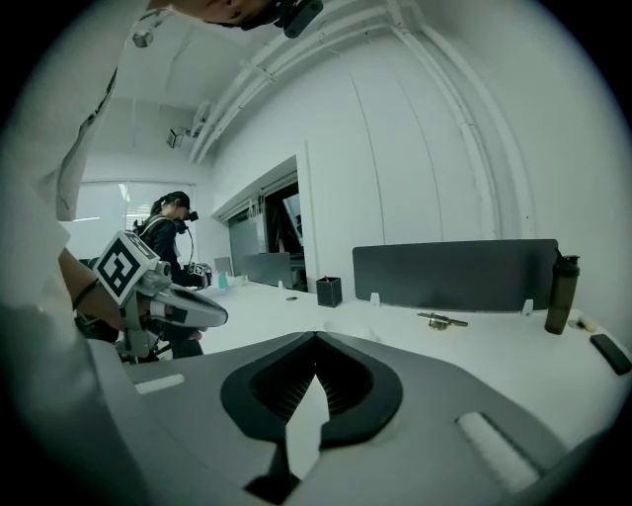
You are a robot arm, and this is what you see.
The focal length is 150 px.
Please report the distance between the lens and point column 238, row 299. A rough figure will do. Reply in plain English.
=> Point column 238, row 299 is at a depth of 818 millimeters.
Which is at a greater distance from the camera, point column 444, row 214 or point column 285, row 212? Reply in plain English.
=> Of point column 444, row 214 and point column 285, row 212, the one sitting further away is point column 285, row 212.
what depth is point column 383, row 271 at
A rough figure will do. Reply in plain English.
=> Measured from the camera, point column 383, row 271 is 549 millimeters away.
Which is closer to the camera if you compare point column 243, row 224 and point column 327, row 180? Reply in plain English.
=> Comparing point column 243, row 224 and point column 327, row 180, the smaller distance from the camera belongs to point column 327, row 180.
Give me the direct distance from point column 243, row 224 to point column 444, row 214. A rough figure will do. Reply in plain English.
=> From point column 243, row 224 to point column 444, row 214 it is 2414 millimeters.
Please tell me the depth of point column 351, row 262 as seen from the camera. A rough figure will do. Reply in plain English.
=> The depth at point column 351, row 262 is 894 millimeters.
